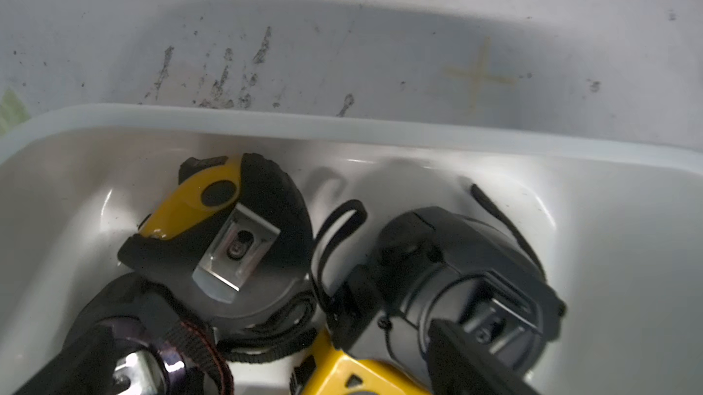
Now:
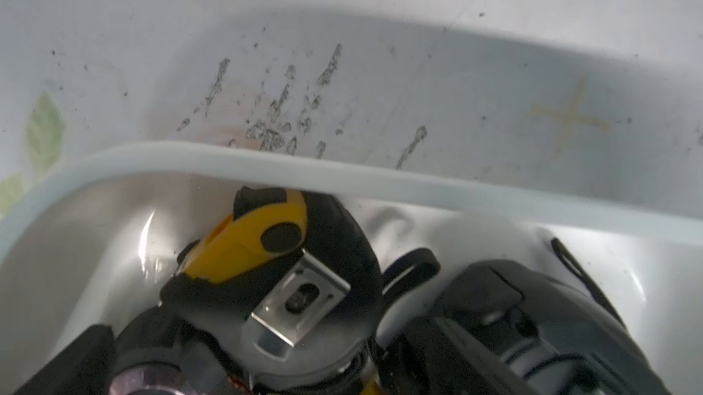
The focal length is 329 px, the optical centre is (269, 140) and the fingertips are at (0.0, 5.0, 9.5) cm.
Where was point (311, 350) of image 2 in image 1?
[254, 292]
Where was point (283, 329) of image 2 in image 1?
[227, 275]
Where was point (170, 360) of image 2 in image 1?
[131, 313]
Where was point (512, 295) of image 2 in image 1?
[426, 230]
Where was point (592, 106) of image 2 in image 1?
[496, 65]
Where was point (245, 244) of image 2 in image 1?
[188, 202]
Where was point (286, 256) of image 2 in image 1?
[224, 210]
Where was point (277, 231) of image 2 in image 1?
[214, 189]
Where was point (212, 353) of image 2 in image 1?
[167, 303]
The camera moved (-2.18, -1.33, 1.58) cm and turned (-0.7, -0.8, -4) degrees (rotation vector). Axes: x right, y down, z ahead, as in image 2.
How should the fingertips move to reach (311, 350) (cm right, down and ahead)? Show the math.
Same point in image 1: (254, 292)
Lens distortion: small
With the camera's turn undone = (254, 292) rotated by (0.7, 0.8, 4) degrees = (248, 286)
Shift in y = 286 - 350 = -64 px
Pixels from centre = 286 - 140 = 146 px
Depth = (focal length · move down - pixels from centre · move ahead) / shift = (329 · (-1.33) - 146 · 1.58) / (-64) = (-437.57 - 230.68) / (-64) = -668.25 / (-64) = 10.4 cm
Right of the camera ≈ 1.4 cm
Down from the camera ≈ 6.1 cm
Offset = (right, down, depth) - fingertips = (1.4, 6.1, 10.4) - (0.0, 5.0, 9.5) = (1.4, 1.1, 0.9) cm
If I closed now, would that point be between the fingertips? maybe
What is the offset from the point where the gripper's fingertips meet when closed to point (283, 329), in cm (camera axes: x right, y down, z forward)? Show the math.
Same point in image 1: (227, 275)
Lens distortion: small
With the camera's turn undone = (227, 275) rotated by (0.7, 0.8, 4) degrees = (223, 267)
Shift in y = 267 - 329 = -62 px
Pixels from centre = 267 - 140 = 127 px
Depth = (focal length · move down - pixels from centre · move ahead) / shift = (329 · (-1.33) - 127 · 1.58) / (-62) = (-437.57 - 200.66) / (-62) = -638.23 / (-62) = 10.3 cm
Right of the camera ≈ 0.5 cm
Down from the camera ≈ 5.5 cm
Offset = (right, down, depth) - fingertips = (0.5, 5.5, 10.3) - (0.0, 5.0, 9.5) = (0.5, 0.5, 0.8) cm
If I closed now, would that point be between the fingertips? yes
